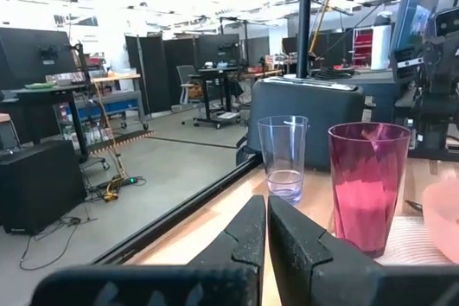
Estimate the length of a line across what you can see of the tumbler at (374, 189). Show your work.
Physical size ~ 7.2 cm
Edge pixels: (332, 183), (397, 193)
Size in pixels = sqrt((397 - 332)**2 + (193 - 183)**2) = 66 px
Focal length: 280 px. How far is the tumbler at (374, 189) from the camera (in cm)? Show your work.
Depth = focal length * physical size / size in pixels = 280 * 7.2 / 66 = 30.5 cm
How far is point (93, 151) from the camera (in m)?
3.55
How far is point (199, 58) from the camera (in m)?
4.57
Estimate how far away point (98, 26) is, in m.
4.86
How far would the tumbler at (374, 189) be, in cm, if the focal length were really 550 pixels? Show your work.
Depth = focal length * physical size / size in pixels = 550 * 7.2 / 66 = 60.0 cm
